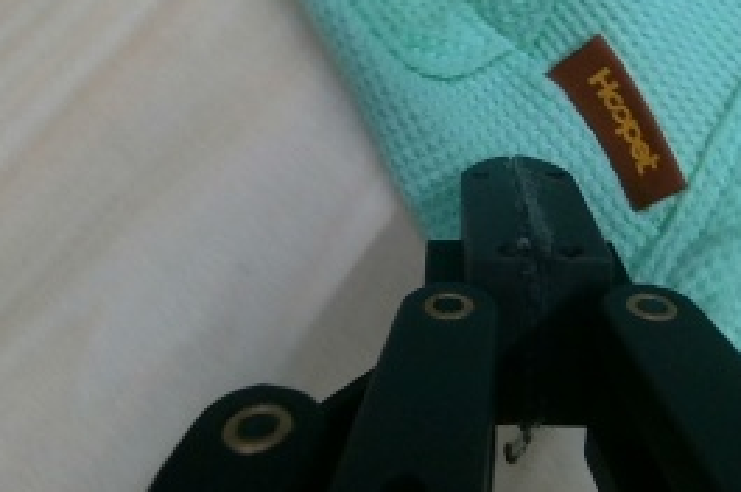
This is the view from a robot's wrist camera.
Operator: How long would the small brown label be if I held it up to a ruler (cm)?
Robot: 3 cm
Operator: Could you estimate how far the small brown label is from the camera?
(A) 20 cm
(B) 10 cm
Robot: (B) 10 cm
